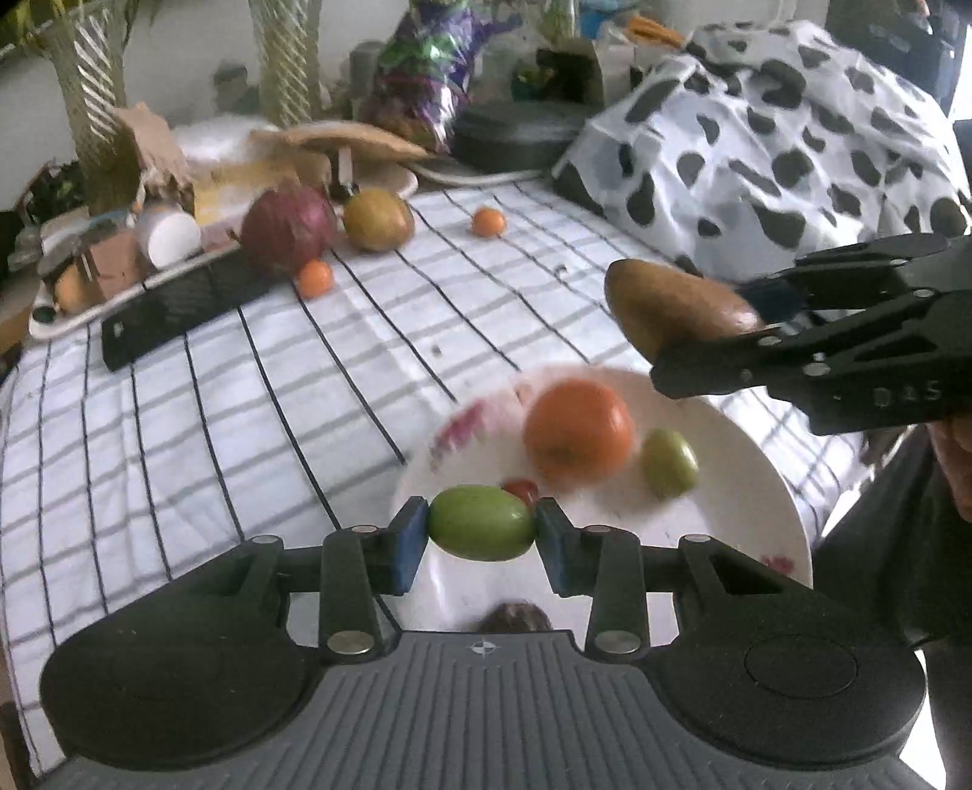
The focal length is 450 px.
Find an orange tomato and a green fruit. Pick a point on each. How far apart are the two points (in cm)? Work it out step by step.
Orange tomato: pixel (578, 437), depth ≈ 19.1 cm
Green fruit: pixel (482, 521), depth ≈ 14.1 cm
Gap across the image ≈ 4.7 cm
Depth gap = 19.1 − 14.1 = 5.0 cm
Distance = √(gap across the image² + depth gap²) = √(4.7² + 5.0²) = 6.9 cm
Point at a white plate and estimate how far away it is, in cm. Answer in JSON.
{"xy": [772, 486], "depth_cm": 20.4}
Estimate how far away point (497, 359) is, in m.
0.290
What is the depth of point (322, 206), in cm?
30.3
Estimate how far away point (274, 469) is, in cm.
22.2
